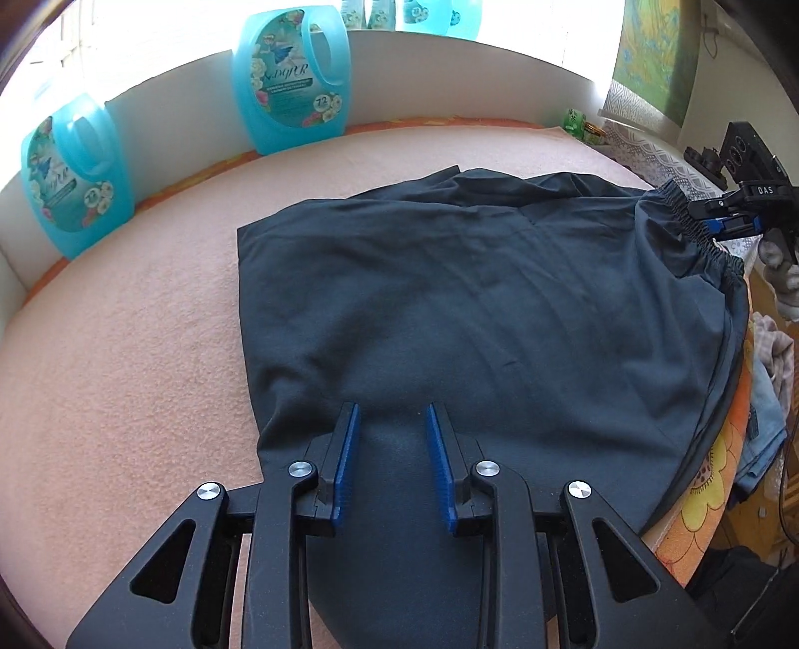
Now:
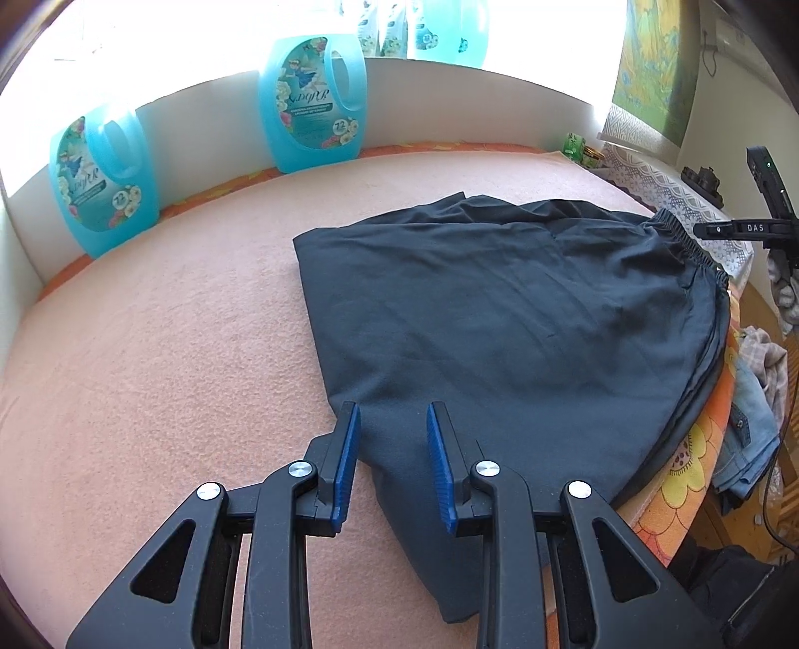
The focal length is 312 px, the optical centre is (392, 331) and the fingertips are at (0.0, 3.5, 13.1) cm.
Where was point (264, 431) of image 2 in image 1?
[224, 460]
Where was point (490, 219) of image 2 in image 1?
[488, 193]
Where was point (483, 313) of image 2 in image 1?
[471, 304]
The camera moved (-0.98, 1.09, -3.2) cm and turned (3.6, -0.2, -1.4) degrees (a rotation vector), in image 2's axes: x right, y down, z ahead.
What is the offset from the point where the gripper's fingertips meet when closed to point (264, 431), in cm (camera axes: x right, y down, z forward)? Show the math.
In image 1: (224, 460)
Lens distortion: too large to triangulate
Estimated depth ≈ 14.0 cm
Right of the camera ≈ -6.4 cm
Down from the camera ≈ 4.9 cm
From the fingertips = (right, down, depth) - fingertips = (-6.4, 4.9, 14.0) - (0.0, 3.5, 13.1) = (-6.4, 1.4, 0.9) cm
Between the fingers? no
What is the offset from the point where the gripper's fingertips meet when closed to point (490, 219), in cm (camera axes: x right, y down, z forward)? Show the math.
In image 1: (488, 193)
Lens distortion: too large to triangulate
Estimated depth ≈ 25.1 cm
Right of the camera ≈ 8.5 cm
Down from the camera ≈ -9.8 cm
From the fingertips = (right, down, depth) - fingertips = (8.5, -9.8, 25.1) - (0.0, 3.5, 13.1) = (8.5, -13.3, 12.0) cm
Between the fingers? no
